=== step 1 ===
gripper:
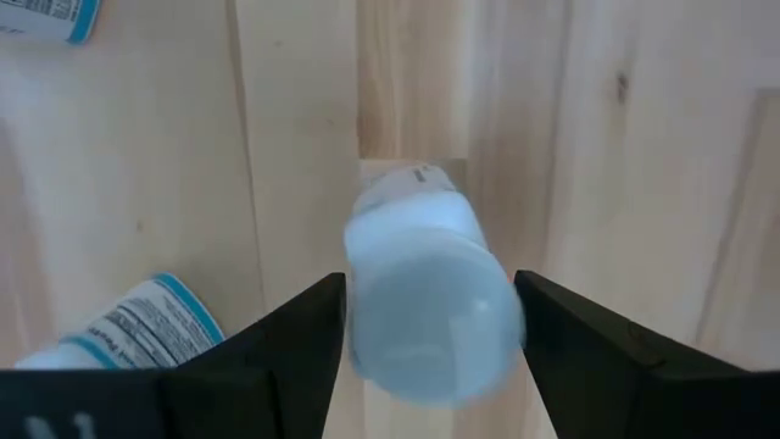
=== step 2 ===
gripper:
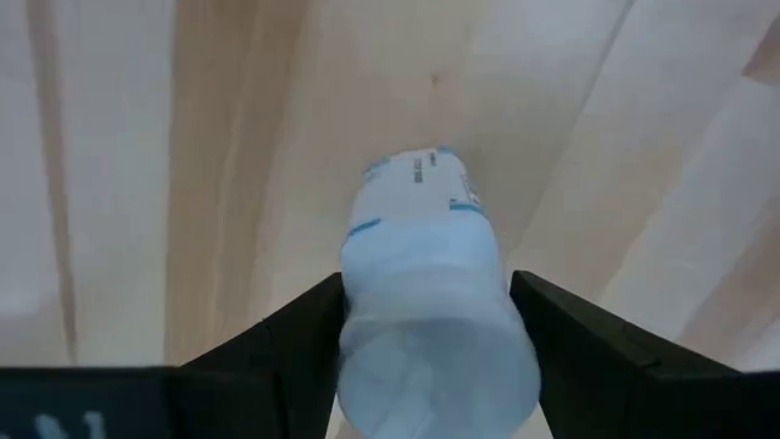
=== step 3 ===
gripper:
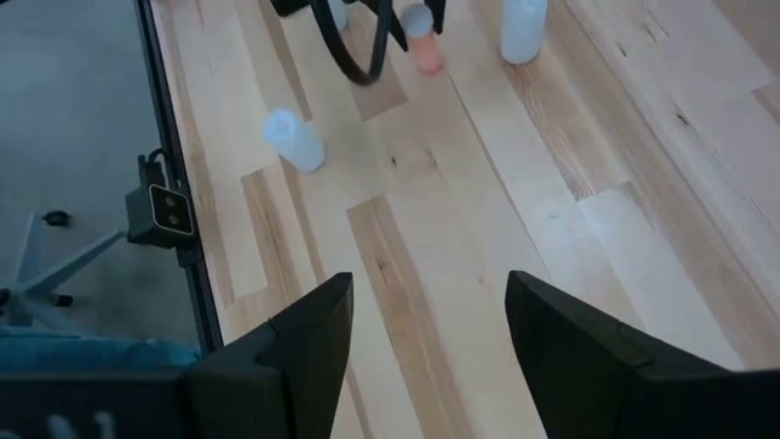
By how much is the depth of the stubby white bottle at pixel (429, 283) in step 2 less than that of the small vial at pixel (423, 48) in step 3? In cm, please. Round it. 26
